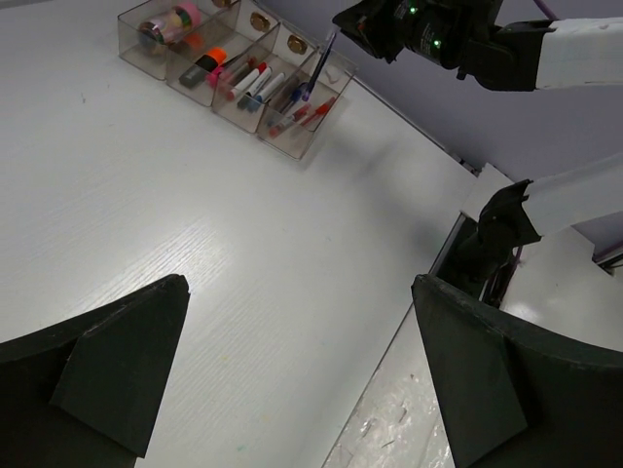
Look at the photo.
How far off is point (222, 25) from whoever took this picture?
67.7 centimeters.
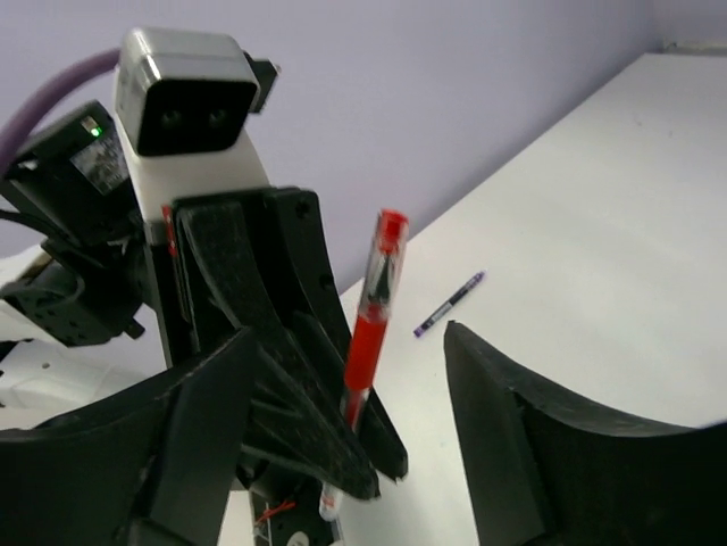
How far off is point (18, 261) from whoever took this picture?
31.2 centimeters.
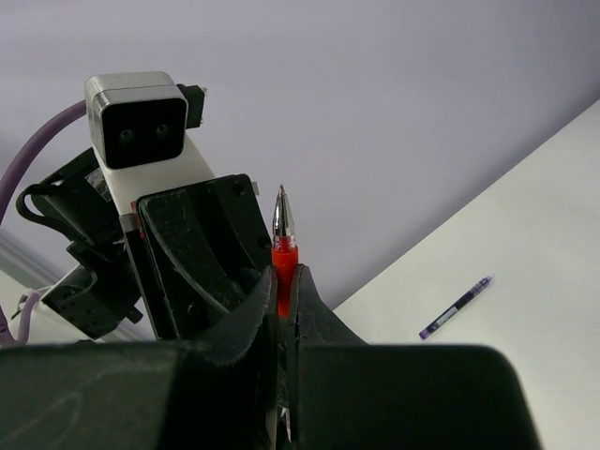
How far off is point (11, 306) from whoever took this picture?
55.2 centimeters.
